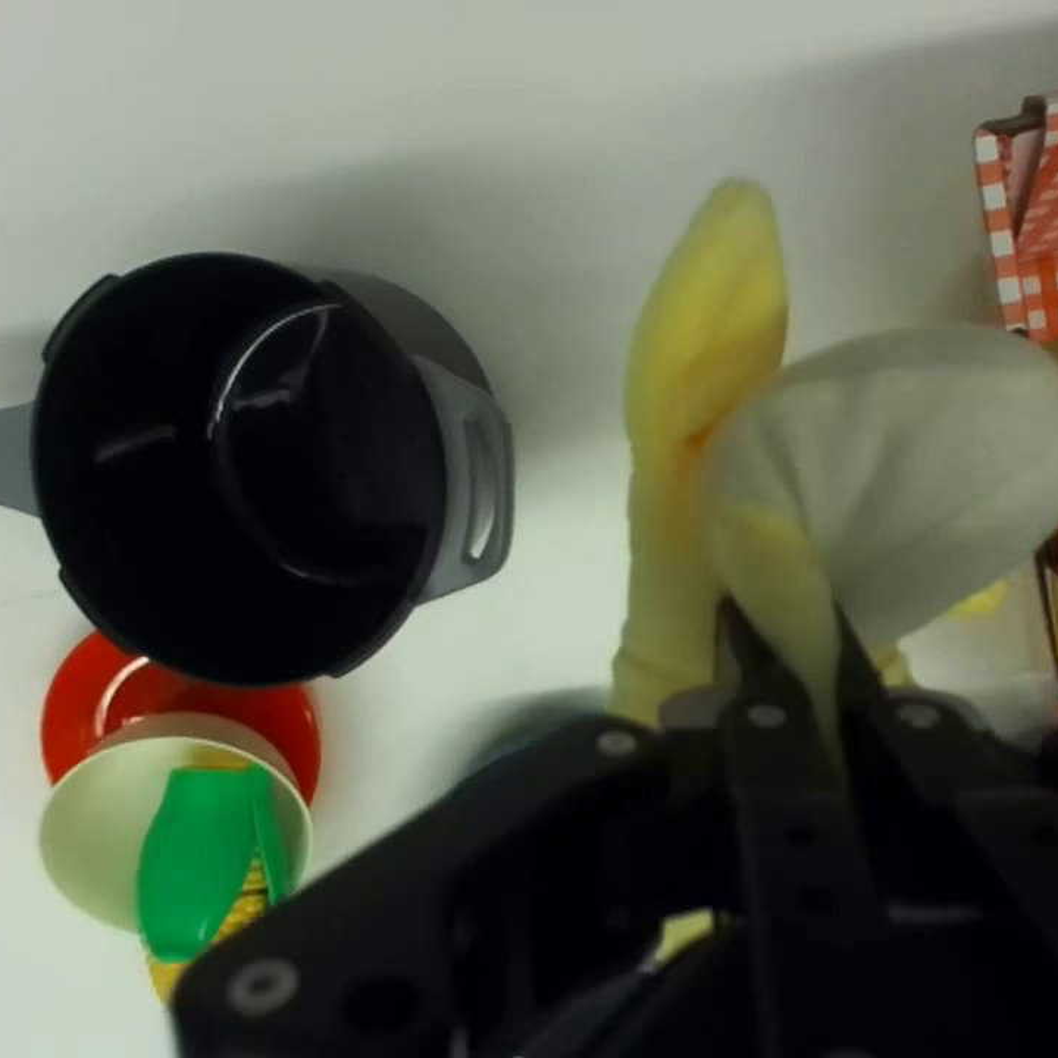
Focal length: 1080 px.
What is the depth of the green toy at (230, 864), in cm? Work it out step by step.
Actual span ≈ 4.5 cm
Edge pixels: (138, 868), (289, 862)
Span in pixels = √((289 − 138)² + (868 − 862)²) = 151 px
Depth = focal length × actual span ÷ span in pixels = 1080 × 4.5 ÷ 151 = 32.2 cm
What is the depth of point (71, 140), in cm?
35.5
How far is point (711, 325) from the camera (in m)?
0.174
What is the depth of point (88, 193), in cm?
35.7
